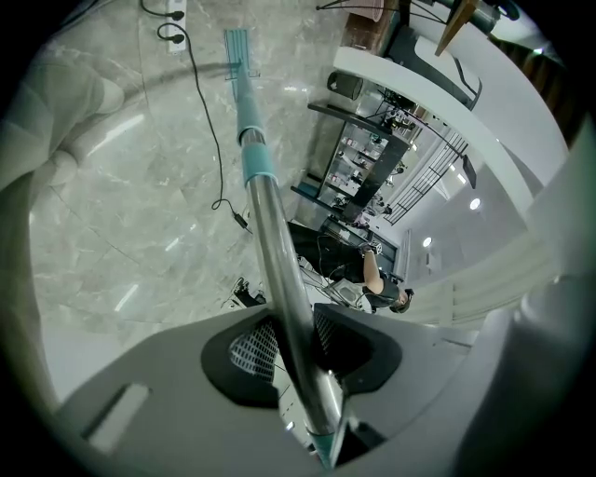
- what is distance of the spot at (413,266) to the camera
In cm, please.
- 533 cm
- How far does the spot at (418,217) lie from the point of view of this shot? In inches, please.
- 236 in
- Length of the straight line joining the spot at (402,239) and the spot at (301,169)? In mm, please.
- 8004 mm
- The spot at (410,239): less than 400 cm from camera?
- no
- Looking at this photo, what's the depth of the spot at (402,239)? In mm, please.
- 6888 mm
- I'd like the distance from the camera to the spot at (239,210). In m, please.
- 1.05 m
